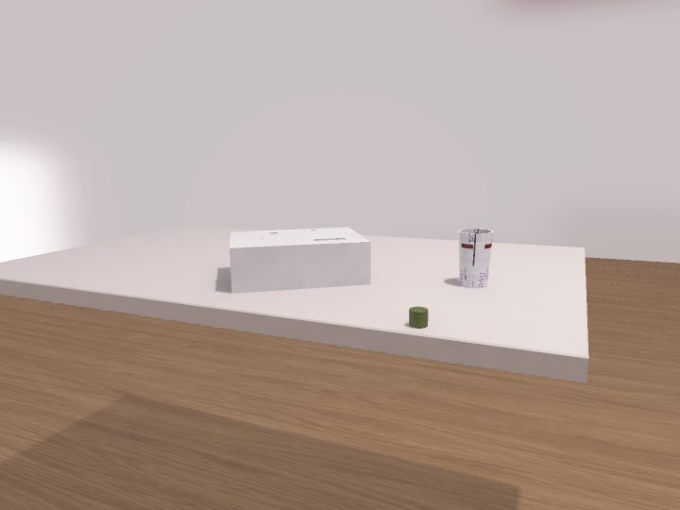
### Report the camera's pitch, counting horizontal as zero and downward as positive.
~11°

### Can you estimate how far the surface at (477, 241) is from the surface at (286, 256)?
~28.1 cm

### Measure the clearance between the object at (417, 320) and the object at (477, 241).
~18.2 cm

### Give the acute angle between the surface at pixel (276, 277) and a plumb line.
~0°

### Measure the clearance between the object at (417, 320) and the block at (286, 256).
~19.0 cm

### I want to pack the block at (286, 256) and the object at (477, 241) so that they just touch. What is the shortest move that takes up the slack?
~13.3 cm

